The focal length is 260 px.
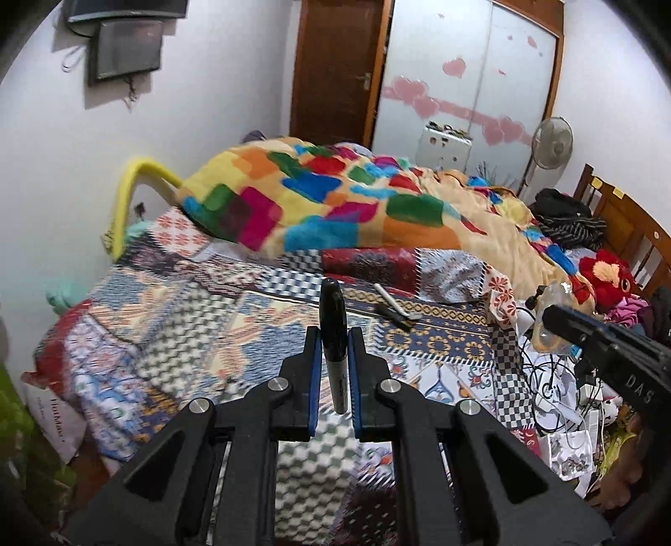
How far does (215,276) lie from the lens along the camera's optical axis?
474 mm

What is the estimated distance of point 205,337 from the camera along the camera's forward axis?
37.0 cm

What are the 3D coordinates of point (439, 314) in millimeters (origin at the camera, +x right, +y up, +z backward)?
(193, -83, -449)

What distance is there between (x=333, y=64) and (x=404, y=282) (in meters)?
2.603

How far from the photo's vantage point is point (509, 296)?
45.0 cm

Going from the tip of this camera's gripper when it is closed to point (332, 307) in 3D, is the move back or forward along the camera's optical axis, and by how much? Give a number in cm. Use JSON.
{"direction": "back", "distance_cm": 2.5}

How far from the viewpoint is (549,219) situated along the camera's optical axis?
971mm

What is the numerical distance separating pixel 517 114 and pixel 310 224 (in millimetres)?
2190

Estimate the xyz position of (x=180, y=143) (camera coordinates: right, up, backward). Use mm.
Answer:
(-918, 755, -1190)

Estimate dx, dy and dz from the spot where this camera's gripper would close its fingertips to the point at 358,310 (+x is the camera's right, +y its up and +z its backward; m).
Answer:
(0.040, -0.034, -0.312)

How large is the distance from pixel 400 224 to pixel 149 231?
647 millimetres

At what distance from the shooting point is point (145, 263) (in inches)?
18.92

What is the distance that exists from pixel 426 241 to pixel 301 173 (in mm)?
455

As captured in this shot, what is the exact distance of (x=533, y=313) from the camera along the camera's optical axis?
17.63 inches

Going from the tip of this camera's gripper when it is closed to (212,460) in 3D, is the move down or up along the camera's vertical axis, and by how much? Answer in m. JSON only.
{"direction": "down", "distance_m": 0.018}

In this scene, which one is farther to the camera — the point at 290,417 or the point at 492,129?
the point at 492,129

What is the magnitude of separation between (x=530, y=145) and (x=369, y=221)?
2.191m

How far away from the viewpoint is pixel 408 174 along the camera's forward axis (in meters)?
1.013

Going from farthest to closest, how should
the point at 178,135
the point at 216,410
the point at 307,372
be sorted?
the point at 178,135, the point at 307,372, the point at 216,410

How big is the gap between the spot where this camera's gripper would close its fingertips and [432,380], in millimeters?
294

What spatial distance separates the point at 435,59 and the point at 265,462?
2.289 m

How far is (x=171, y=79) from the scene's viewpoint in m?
0.881

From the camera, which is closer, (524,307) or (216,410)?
(216,410)

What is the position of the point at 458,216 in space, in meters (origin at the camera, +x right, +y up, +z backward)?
(0.331, 0.144, -0.628)

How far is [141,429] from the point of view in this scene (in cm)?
22.5

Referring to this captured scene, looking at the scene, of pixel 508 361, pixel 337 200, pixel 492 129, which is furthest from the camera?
pixel 492 129
